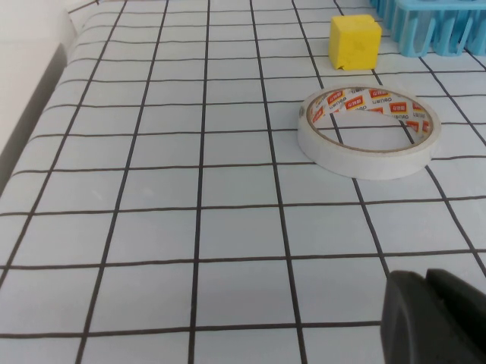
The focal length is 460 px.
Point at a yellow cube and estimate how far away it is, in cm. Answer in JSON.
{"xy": [355, 42], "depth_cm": 40.6}
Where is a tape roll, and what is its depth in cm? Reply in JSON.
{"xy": [367, 130], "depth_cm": 34.6}
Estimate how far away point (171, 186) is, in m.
0.298
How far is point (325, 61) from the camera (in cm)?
44.1
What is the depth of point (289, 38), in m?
0.486
